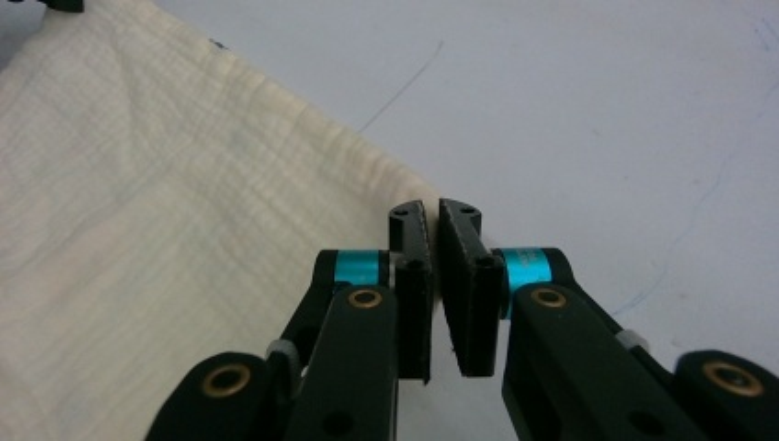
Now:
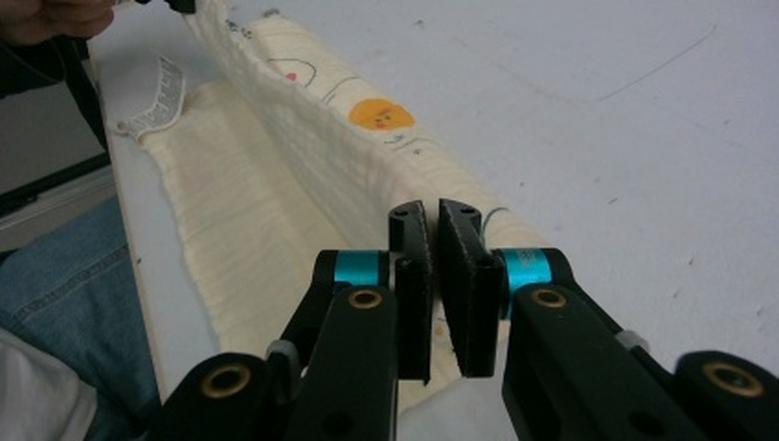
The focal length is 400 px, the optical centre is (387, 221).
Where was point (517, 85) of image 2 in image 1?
[185, 187]
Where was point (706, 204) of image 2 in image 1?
hidden
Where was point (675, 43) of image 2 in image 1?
[393, 78]
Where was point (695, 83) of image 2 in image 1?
[407, 146]
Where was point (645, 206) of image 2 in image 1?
hidden
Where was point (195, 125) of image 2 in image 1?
out of view
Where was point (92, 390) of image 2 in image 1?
out of view
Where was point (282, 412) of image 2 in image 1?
on the gripper
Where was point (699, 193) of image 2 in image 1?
hidden
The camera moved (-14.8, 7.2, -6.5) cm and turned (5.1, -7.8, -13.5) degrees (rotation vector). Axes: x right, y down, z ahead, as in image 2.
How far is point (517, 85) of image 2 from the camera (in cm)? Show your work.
Same point in image 1: (185, 187)
Lens distortion: small
Corrected for the turn = (185, 187) rotated by (-5.1, 7.8, 13.5) degrees = (259, 186)
Shift in x = 259 - 517 = -258 px
Pixels from centre = 259 - 387 = -128 px
Depth = (focal length * move right - pixels from centre * move ahead) / shift = (400 * (-14.8) - (-128) * (-6.5)) / (-258) = (-5920 - 832) / (-258) = -6752 / (-258) = 26.2 cm
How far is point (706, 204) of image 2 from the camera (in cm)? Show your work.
Same point in image 1: hidden, so can't triangulate
Depth by eye ≈ 19.0 cm
